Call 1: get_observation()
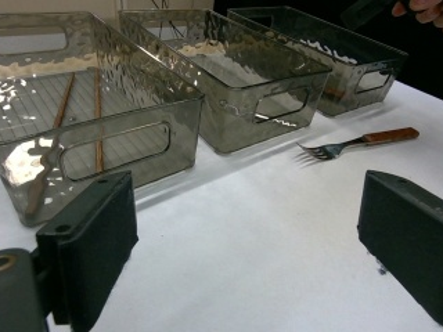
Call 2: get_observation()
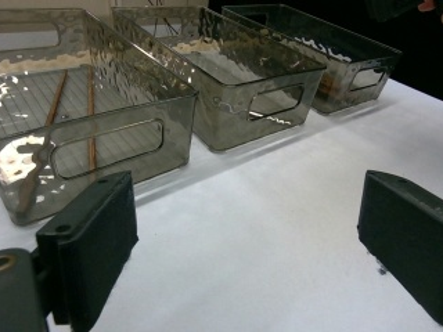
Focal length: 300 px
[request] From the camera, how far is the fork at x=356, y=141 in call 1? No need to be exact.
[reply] 37 centimeters.
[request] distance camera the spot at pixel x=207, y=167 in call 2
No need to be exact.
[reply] 29 centimeters.
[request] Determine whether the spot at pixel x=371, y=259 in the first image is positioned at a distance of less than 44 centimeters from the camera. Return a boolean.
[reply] True
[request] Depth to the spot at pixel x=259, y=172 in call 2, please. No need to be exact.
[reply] 30 centimeters.
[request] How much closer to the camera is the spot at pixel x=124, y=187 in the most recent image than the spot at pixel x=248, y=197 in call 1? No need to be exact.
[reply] 18 centimeters.
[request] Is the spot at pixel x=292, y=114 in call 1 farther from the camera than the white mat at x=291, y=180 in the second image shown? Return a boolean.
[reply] True
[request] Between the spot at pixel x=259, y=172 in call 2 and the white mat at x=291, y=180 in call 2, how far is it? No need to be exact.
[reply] 3 centimeters.
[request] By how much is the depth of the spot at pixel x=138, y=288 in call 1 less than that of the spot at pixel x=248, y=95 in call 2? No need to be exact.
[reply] 9 centimeters.
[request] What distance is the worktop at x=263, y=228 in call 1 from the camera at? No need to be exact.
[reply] 24 centimeters.
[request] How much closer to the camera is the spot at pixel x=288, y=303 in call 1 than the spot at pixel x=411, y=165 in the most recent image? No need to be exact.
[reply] 15 centimeters.
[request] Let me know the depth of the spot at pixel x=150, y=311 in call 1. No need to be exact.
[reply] 18 centimeters.
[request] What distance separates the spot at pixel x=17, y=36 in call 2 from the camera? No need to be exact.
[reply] 36 centimeters.
